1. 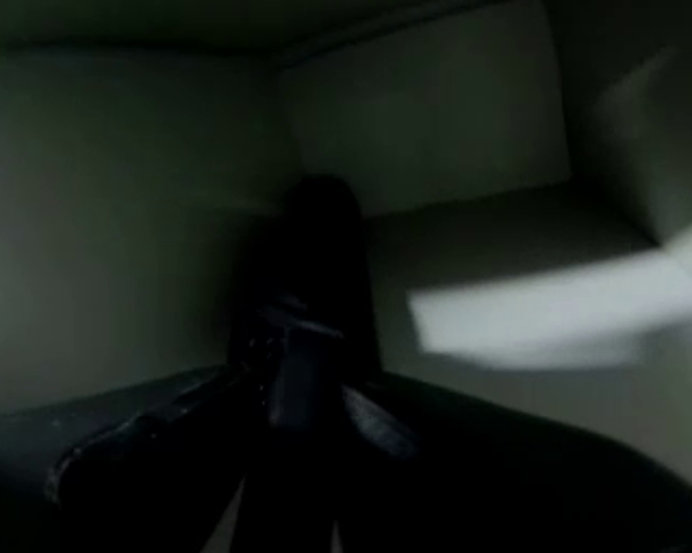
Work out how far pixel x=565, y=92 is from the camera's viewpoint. Estimated at 0.27 metres.
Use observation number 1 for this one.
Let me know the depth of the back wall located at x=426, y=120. The depth is 0.32 metres.
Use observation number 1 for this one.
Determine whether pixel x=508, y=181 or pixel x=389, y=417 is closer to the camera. Pixel x=389, y=417 is nearer.
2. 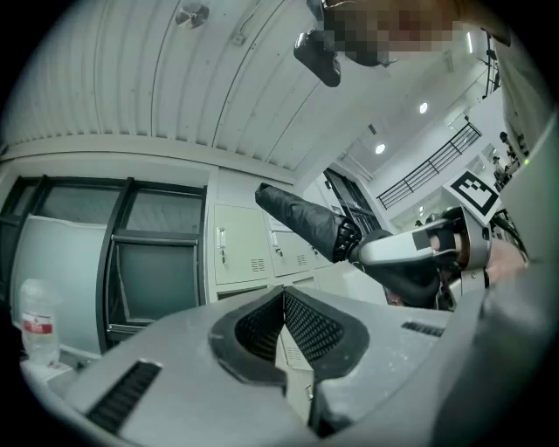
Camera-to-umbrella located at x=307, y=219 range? The umbrella located at x=307, y=219 sits about 0.17 metres away.
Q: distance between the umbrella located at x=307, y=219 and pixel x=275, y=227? Roughly 0.67 metres in a straight line.
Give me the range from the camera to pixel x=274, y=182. Looks like 1.89 metres.
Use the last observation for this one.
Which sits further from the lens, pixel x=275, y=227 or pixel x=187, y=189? Pixel x=187, y=189 is the farther one.
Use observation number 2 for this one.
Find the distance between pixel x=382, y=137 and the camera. Somewhere near 4.04 metres.
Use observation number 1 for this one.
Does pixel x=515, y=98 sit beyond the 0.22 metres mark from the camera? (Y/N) Y
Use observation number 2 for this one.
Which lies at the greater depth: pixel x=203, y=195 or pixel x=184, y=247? Pixel x=203, y=195, by depth.
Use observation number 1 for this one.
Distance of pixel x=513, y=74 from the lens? The camera is 0.28 metres from pixel x=513, y=74.
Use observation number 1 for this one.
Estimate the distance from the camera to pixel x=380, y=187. Depth: 0.36 metres.
